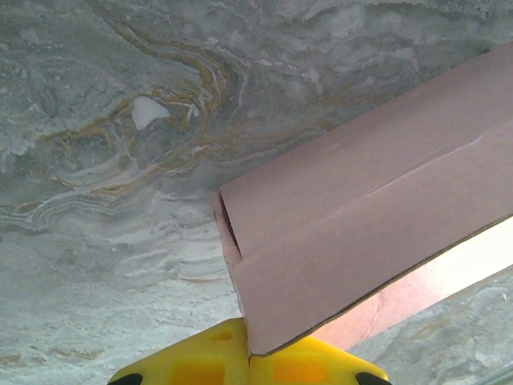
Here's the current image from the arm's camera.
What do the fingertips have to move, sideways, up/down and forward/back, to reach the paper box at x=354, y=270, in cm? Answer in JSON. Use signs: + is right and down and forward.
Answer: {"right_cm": 2.4, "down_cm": -2.7, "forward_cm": -0.6}
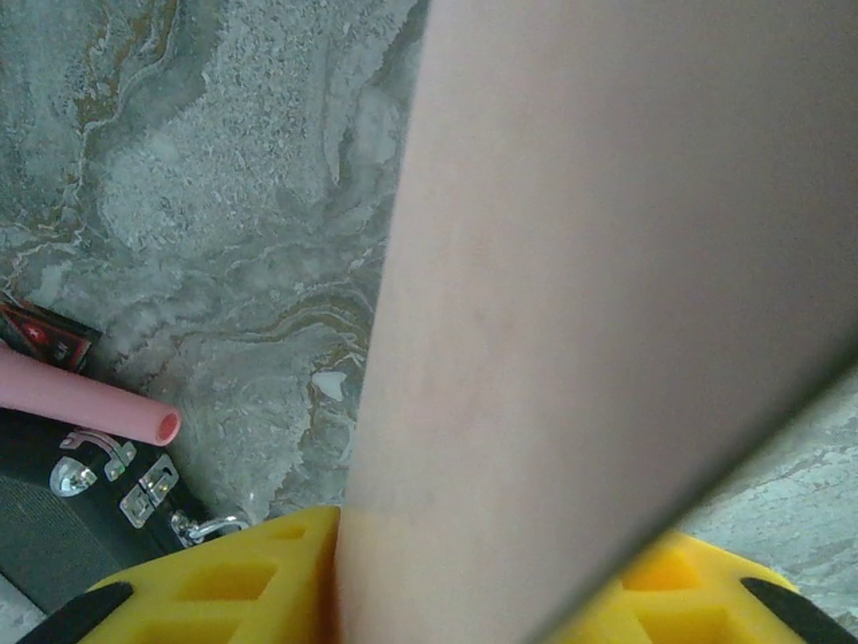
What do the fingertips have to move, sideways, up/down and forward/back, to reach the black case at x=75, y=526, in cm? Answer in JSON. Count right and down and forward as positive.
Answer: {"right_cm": -21.2, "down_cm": 17.0, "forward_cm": 15.9}
